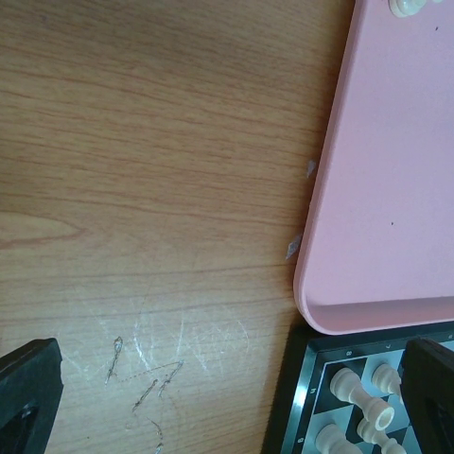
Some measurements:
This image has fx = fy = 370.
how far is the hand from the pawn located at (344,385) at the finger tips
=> roughly 5.0 in
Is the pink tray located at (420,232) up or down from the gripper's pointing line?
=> It's down in the gripper's frame.
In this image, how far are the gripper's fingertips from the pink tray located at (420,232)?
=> The pink tray is 6.8 in away.
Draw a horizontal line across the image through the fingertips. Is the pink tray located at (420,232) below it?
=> No.
